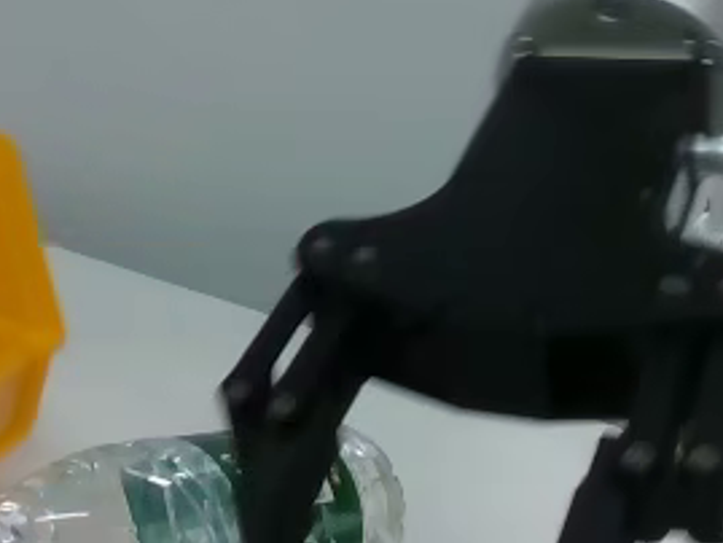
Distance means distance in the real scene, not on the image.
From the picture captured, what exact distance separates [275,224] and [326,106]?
7.4 centimetres

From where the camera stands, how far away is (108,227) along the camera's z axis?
93.7 centimetres

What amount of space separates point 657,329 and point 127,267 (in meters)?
0.635

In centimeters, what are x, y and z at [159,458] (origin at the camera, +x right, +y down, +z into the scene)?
(-5.9, 5.5, 47.5)

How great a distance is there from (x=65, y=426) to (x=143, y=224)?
0.314 meters

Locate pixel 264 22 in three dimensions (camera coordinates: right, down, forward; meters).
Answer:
(-0.053, -0.139, 0.905)

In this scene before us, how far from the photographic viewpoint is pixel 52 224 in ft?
3.075

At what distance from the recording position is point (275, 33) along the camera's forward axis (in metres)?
0.907

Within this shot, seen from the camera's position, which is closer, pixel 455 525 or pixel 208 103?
pixel 455 525

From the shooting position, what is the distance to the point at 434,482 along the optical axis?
2.272 ft

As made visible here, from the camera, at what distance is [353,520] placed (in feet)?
1.697

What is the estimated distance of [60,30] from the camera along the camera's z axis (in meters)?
0.910

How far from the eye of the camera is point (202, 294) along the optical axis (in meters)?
0.870

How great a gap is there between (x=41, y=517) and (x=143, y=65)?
1.675ft

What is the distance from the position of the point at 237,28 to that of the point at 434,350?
0.575 metres

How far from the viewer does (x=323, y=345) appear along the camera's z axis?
358 mm

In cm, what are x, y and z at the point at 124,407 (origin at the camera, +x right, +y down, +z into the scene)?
(-9.7, 5.6, 67.1)

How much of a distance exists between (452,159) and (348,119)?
0.063 meters

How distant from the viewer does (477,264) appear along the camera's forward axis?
35.8cm
